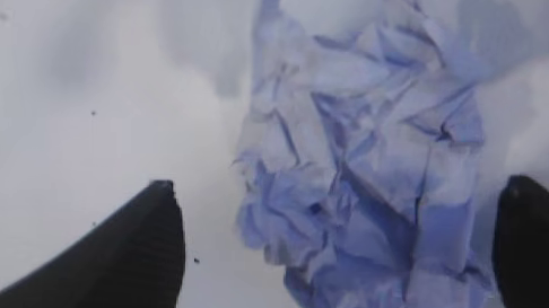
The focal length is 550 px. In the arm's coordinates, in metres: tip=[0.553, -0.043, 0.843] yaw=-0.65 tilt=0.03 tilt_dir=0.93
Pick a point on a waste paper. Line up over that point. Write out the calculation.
Waste paper: pixel (363, 190)
Going straight down, the gripper lands at: (336, 192)
Gap right in the picture: about 0.007 m
Gap up in the picture: about -0.004 m
Picture right, in the arm's axes = (cos(yaw), sin(yaw)) = (cos(-0.65), sin(-0.65)) = (0.796, -0.605)
Picture up, in the arm's axes = (-sin(yaw), cos(yaw)) = (0.605, 0.796)
Move = gap right * picture right + gap up * picture up = 0.007 * (0.796, -0.605) + (-0.004) * (0.605, 0.796) = (0.003, -0.007) m
Goal = tip + move = (0.553, -0.043) + (0.003, -0.007) = (0.556, -0.050) m
Length of the move = sqrt(0.003^2 + (-0.007)^2) = 0.008 m
Lined up before moving (within 0.02 m)? 0.008 < 0.02, so yes
